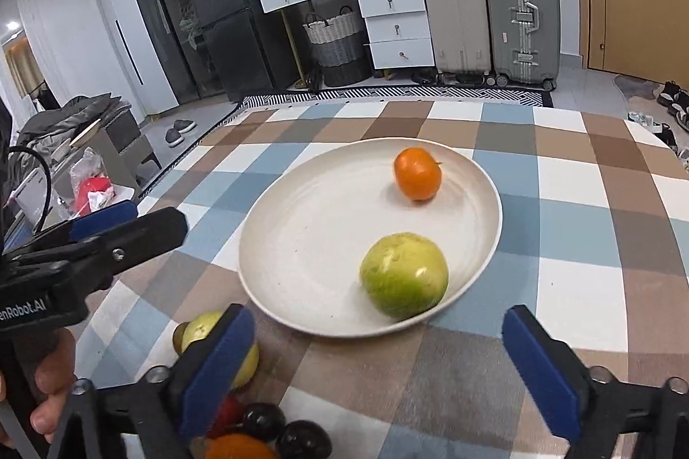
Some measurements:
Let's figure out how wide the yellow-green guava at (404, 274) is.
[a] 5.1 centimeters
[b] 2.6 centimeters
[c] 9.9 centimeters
a
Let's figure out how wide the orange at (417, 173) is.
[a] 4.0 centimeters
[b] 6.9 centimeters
a
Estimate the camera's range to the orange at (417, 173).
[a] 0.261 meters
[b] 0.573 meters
a
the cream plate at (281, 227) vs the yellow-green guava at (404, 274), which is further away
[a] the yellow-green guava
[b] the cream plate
b
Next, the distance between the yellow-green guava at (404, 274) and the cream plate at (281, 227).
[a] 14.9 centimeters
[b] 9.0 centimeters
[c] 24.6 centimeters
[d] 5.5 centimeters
a
